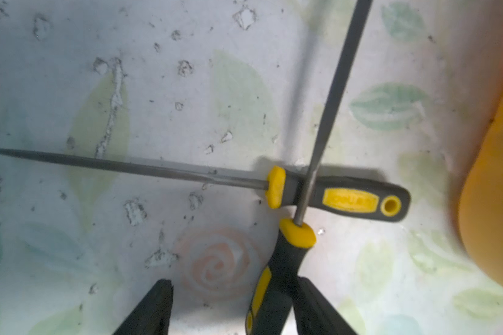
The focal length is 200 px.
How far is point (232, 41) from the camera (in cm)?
8.2
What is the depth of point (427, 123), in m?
0.091
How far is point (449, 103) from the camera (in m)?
0.090
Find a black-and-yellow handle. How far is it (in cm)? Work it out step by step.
Location: (269, 306)
Opposite edges: (261, 274), (296, 286)
Apparent span = sqrt((296 - 261)^2 + (286 - 274)^2) = 37 px
Real span: about 1.5 cm
Distance from the camera = focal length * real span / apparent span = 200 * 1.5 / 37 = 8.1 cm
